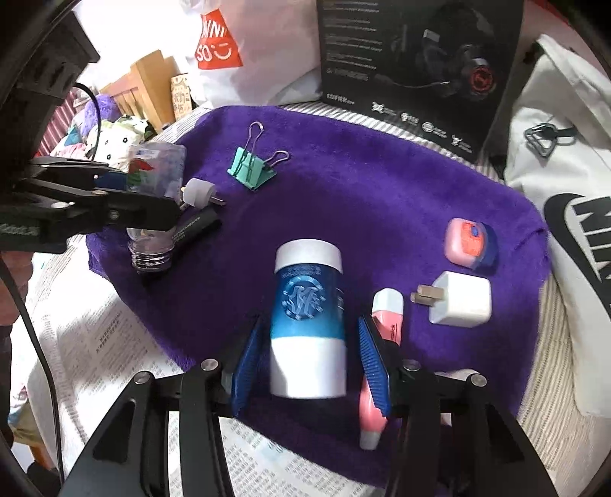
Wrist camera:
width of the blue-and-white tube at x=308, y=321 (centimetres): 3
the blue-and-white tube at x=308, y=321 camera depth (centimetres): 10
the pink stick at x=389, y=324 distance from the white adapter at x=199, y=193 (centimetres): 16
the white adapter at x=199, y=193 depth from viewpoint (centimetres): 16
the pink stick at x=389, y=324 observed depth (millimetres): 115
